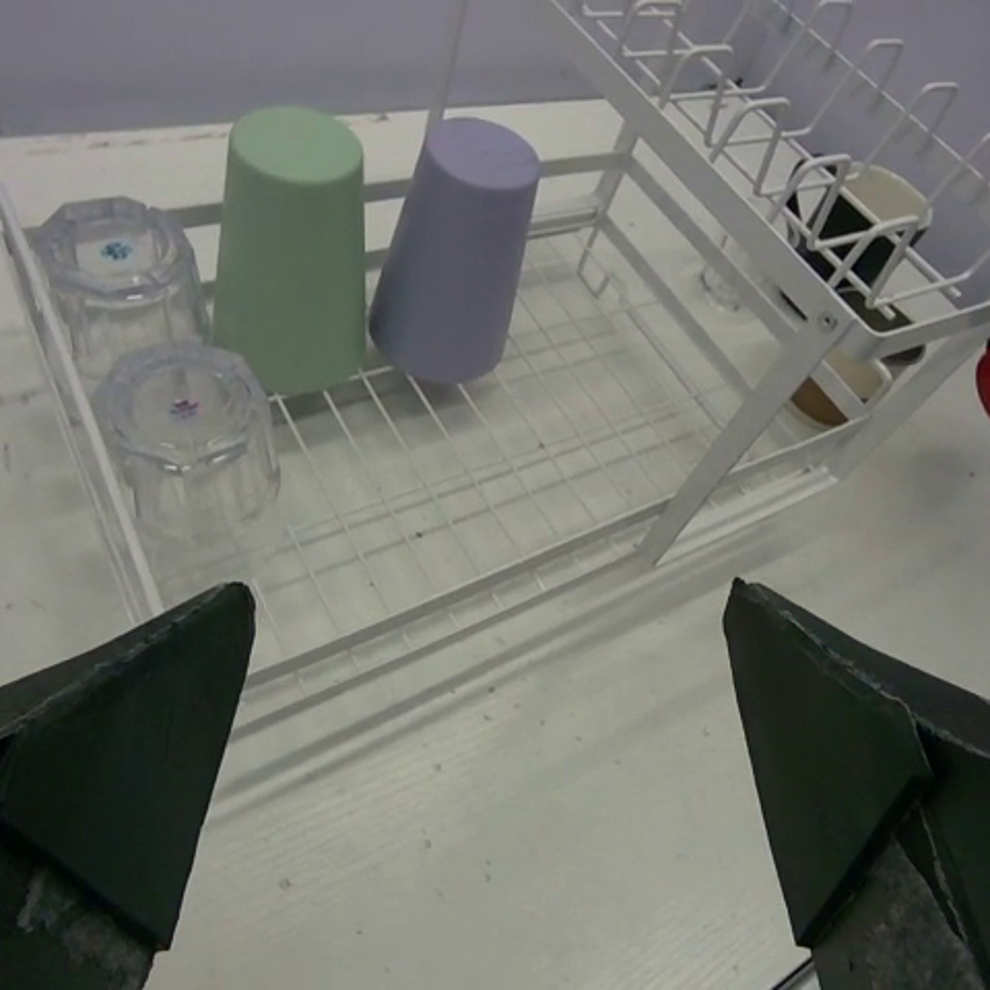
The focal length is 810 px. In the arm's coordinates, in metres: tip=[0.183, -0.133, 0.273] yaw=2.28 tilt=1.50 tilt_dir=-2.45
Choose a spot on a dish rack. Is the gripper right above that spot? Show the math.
Dish rack: pixel (438, 510)
Where the gripper would land: (355, 918)
Error right in the picture ~ 0.022 m
Error up in the picture ~ 0.221 m
Picture right, in the arm's axes = (cos(yaw), sin(yaw)) = (cos(2.28), sin(2.28)) = (-0.651, 0.759)
Picture up, in the arm's axes = (-sin(yaw), cos(yaw)) = (-0.759, -0.651)
Move = error right * picture right + error up * picture up = 0.022 * (-0.651, 0.759) + 0.221 * (-0.759, -0.651) = (-0.182, -0.127) m
Goal = tip + move = (0.183, -0.133) + (-0.182, -0.127) = (0.001, -0.260) m
Distance to move = sqrt((-0.182)**2 + (-0.127)**2) = 0.222 m
Lined up (within 0.02 m)? 0.222 >= 0.02, so no
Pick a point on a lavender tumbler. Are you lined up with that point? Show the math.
Lavender tumbler: pixel (442, 308)
Where the gripper would land: (355, 918)
Error right in the picture ~ 0.004 m
Error up in the picture ~ 0.284 m
Picture right, in the arm's axes = (cos(yaw), sin(yaw)) = (cos(2.28), sin(2.28)) = (-0.651, 0.759)
Picture up, in the arm's axes = (-sin(yaw), cos(yaw)) = (-0.759, -0.651)
Move = error right * picture right + error up * picture up = 0.004 * (-0.651, 0.759) + 0.284 * (-0.759, -0.651) = (-0.218, -0.182) m
Goal = tip + move = (0.183, -0.133) + (-0.218, -0.182) = (-0.035, -0.315) m
Distance to move = sqrt((-0.218)**2 + (-0.182)**2) = 0.284 m
Lined up (within 0.02 m)? 0.284 >= 0.02, so no
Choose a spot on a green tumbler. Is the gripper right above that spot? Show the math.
Green tumbler: pixel (291, 269)
Where the gripper would land: (355, 918)
Error right in the picture ~ -0.074 m
Error up in the picture ~ 0.256 m
Picture right, in the arm's axes = (cos(yaw), sin(yaw)) = (cos(2.28), sin(2.28)) = (-0.651, 0.759)
Picture up, in the arm's axes = (-sin(yaw), cos(yaw)) = (-0.759, -0.651)
Move = error right * picture right + error up * picture up = -0.074 * (-0.651, 0.759) + 0.256 * (-0.759, -0.651) = (-0.146, -0.223) m
Goal = tip + move = (0.183, -0.133) + (-0.146, -0.223) = (0.037, -0.356) m
Distance to move = sqrt((-0.146)**2 + (-0.223)**2) = 0.267 m
Lined up (within 0.02 m)? 0.267 >= 0.02, so no
